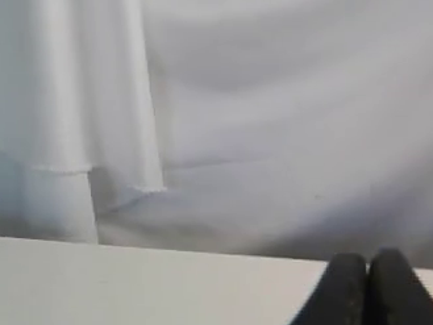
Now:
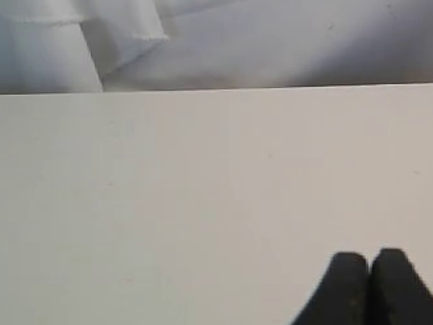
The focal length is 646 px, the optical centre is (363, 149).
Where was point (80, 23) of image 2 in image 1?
[89, 171]
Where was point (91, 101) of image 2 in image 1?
[88, 252]
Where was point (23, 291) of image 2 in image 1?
out of view
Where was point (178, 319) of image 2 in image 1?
out of view
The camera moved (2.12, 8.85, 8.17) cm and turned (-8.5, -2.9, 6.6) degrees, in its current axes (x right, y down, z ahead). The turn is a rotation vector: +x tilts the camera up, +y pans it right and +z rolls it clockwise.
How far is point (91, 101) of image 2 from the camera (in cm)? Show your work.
Same point in image 1: (88, 252)
Lens distortion: small
Corrected for the turn = (88, 252) rotated by (8.5, 2.9, -6.6) degrees = (137, 182)
Parallax in y = 182 - 101 = 81 px
Pixels from centre = 182 - 149 = 33 px
Depth = (focal length * move down - pixels from centre * move ahead) / parallax = (646 * 8.85 - 33 * 8.17) / 81 = (5717.1 - 269.61) / 81 = 5447.49 / 81 = 67.3 cm
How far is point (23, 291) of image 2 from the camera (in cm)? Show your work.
Same point in image 1: out of view, so can't triangulate
Depth by eye ~ 42.6 cm
